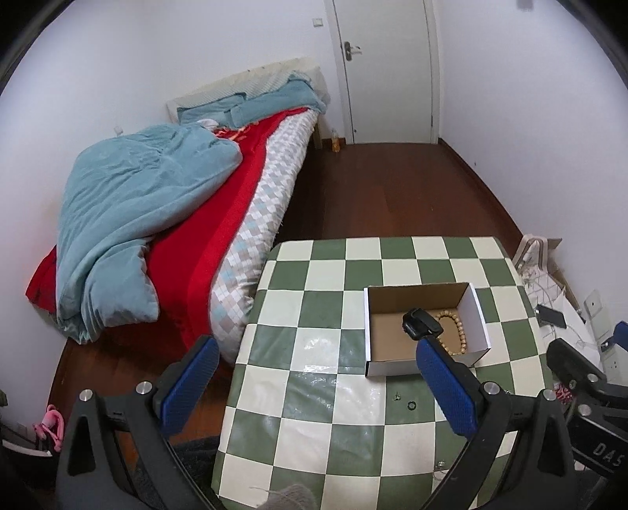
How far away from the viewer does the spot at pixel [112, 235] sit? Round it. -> 44 centimetres
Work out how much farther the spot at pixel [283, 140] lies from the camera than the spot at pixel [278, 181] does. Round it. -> 25 centimetres
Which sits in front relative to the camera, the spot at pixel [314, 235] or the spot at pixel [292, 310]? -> the spot at pixel [292, 310]
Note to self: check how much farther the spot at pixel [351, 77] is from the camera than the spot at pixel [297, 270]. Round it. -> 110 centimetres
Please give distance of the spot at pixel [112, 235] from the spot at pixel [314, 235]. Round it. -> 96 centimetres
